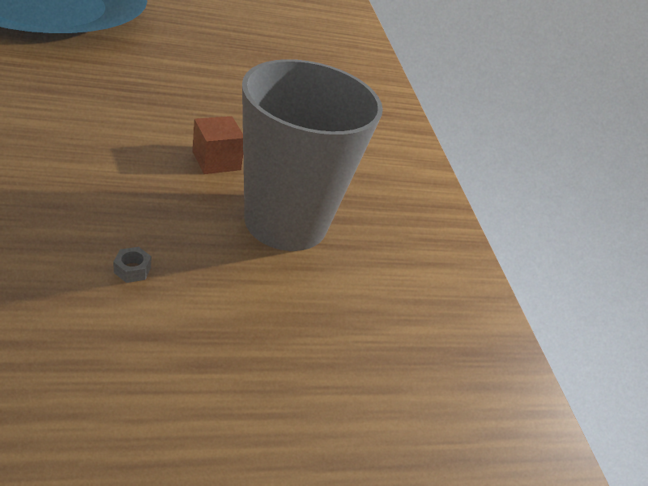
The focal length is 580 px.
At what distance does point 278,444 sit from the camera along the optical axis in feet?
0.958

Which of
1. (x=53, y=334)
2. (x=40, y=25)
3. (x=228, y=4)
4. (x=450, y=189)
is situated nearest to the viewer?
(x=53, y=334)

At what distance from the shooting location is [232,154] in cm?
43.6

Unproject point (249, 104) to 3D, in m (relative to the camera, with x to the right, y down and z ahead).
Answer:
(-0.043, -0.079, 0.329)

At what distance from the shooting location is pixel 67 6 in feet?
1.913

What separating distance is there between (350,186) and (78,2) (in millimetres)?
364

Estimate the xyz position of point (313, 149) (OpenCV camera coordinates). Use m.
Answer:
(-0.006, -0.053, 0.326)

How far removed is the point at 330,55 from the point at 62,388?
0.466 metres

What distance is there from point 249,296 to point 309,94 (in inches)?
5.62

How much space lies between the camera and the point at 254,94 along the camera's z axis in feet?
1.196

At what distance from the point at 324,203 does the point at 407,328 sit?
0.313ft

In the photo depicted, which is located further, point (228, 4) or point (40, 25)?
point (228, 4)

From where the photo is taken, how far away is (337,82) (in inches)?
15.02

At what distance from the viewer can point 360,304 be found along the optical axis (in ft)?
1.227

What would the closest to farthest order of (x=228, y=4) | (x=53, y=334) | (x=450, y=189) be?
(x=53, y=334) → (x=450, y=189) → (x=228, y=4)

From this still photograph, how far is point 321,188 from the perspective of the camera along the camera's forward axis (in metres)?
0.353

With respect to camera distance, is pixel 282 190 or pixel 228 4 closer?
pixel 282 190

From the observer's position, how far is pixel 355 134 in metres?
0.327

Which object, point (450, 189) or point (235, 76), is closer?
point (450, 189)

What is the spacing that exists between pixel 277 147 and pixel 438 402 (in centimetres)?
17.4

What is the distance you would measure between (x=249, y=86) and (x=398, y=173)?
183 millimetres

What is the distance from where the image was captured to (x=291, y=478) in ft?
0.920

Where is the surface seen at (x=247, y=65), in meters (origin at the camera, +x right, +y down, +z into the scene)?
(-0.077, -0.179, 0.579)
